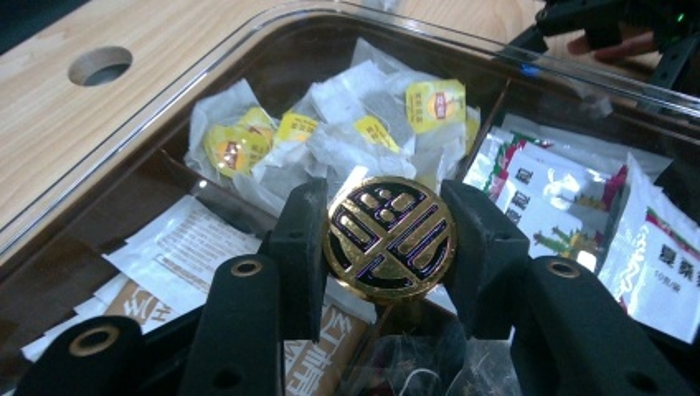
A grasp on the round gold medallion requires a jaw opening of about 32 millimetres.
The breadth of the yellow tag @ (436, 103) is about 32 millimetres.
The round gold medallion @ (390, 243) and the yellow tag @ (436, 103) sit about 133 millimetres from each other.
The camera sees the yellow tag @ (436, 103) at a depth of 200 millimetres.
